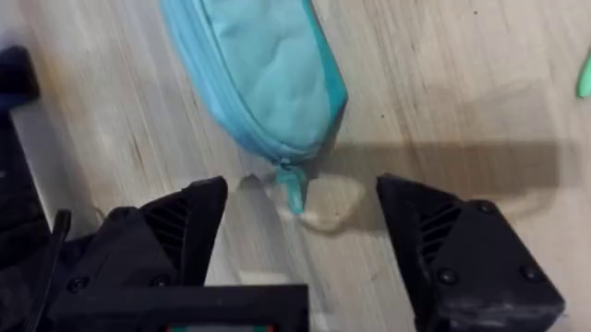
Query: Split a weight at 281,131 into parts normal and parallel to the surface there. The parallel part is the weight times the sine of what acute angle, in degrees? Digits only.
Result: 59
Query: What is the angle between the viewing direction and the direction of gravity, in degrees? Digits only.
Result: 16
